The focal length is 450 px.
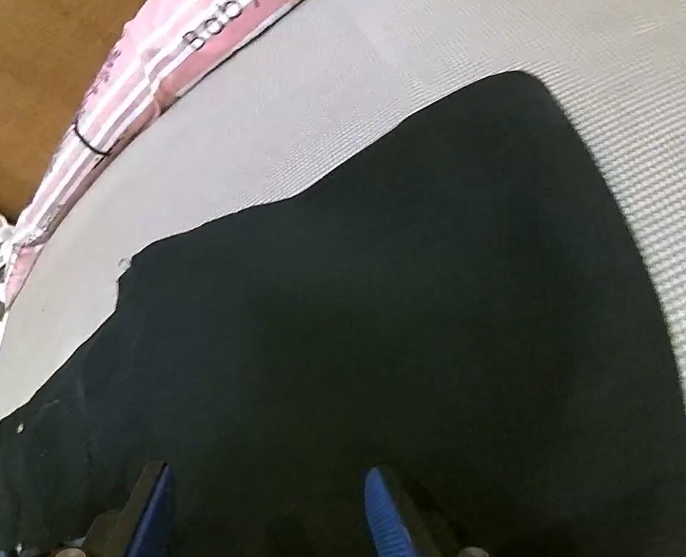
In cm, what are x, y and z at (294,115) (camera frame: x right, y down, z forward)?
(-2.9, -11.0, 28.6)

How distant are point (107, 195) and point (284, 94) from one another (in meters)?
0.285

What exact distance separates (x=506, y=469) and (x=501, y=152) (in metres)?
0.117

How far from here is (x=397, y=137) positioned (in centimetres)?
20.2

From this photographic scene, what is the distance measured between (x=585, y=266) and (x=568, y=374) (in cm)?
3.6

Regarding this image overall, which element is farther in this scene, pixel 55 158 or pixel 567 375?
pixel 55 158

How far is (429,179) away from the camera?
18.1 centimetres

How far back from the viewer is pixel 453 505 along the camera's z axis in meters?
0.119

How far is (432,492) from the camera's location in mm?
124

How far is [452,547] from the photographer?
75mm

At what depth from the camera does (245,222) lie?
23.3cm

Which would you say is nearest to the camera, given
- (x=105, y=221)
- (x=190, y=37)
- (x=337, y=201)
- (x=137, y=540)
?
(x=137, y=540)

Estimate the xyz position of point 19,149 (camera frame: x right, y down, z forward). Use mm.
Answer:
(-570, -269, 645)

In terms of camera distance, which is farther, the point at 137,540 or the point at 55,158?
the point at 55,158

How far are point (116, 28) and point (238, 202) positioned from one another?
0.479 m

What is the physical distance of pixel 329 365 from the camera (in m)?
0.165

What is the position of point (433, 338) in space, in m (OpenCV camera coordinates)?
(0.031, 0.019, 0.150)

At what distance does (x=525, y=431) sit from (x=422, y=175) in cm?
11.0

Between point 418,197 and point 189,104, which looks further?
point 189,104

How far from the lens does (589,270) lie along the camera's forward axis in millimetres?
131

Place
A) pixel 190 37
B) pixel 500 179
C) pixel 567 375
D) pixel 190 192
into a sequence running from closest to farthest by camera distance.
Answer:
pixel 567 375 → pixel 500 179 → pixel 190 192 → pixel 190 37

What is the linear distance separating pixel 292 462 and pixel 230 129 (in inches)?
10.60

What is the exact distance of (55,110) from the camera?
606mm
